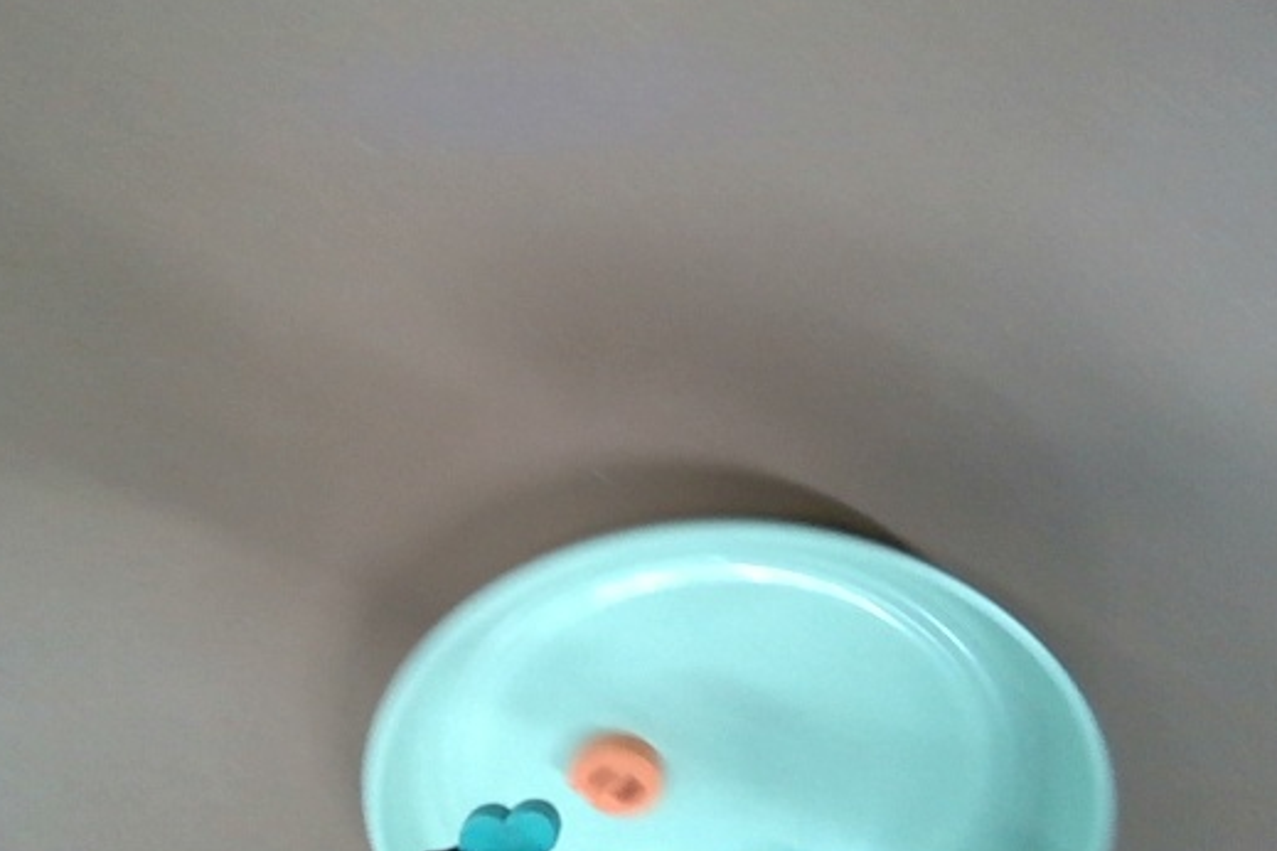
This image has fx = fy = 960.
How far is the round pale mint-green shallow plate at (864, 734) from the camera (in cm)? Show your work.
Actual size ≈ 19.0 cm
Edge pixels: (388, 695), (1111, 845)
Size in pixels = √((1111 - 388)² + (845 - 695)²) = 738 px
Distance from the camera = focal length × actual size / size in pixels = 960 × 19.0 / 738 = 24.7 cm
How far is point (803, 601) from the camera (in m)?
0.240
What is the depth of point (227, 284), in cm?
22.8
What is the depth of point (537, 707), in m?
0.268
